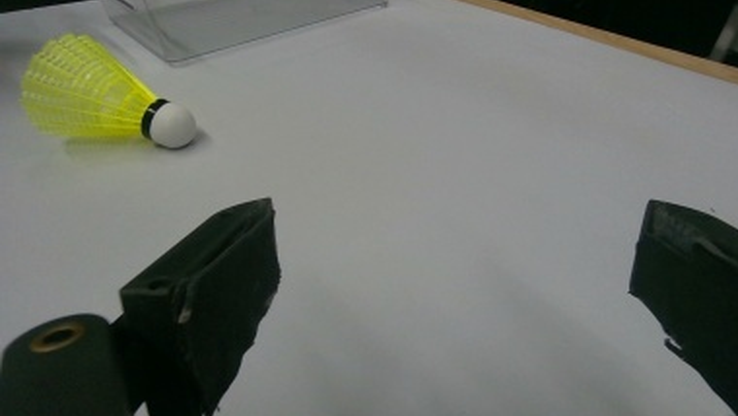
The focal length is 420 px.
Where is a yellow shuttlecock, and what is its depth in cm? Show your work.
Location: (86, 100)
Edge pixels: (105, 136), (114, 56)
Size in pixels = sqrt((114 - 105)^2 + (136 - 56)^2) = 81 px
Real size: about 5.0 cm
Depth = focal length * real size / size in pixels = 420 * 5.0 / 81 = 25.9 cm
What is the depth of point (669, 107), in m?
0.31
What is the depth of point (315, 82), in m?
0.33
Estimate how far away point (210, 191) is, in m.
0.23
